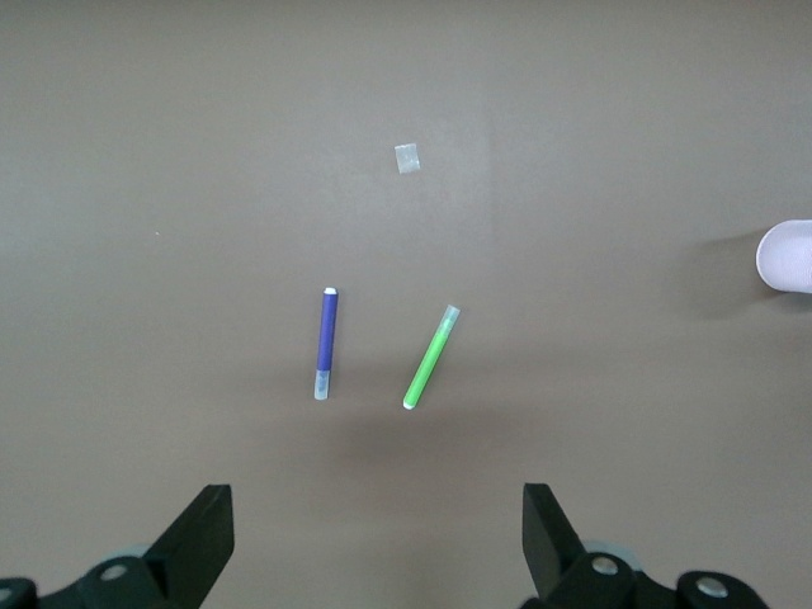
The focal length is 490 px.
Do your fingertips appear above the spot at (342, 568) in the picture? yes
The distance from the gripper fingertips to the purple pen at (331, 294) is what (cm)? 41.4 cm
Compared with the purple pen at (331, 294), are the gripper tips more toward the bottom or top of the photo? bottom
